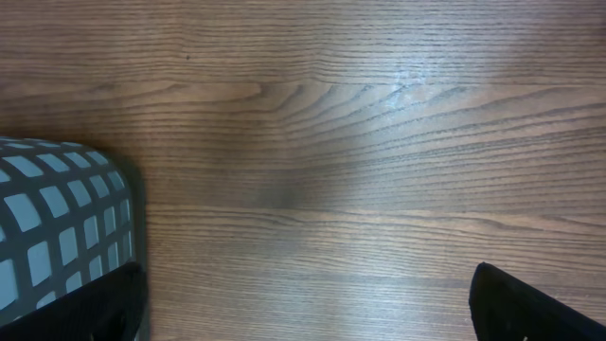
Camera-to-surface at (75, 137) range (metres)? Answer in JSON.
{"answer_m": 0.315}
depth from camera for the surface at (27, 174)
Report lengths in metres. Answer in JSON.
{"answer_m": 0.188}
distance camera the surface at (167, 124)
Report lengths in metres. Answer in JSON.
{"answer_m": 0.305}
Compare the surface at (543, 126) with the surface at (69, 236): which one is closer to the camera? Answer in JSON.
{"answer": "surface at (69, 236)"}
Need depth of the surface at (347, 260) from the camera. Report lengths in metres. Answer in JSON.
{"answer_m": 0.319}
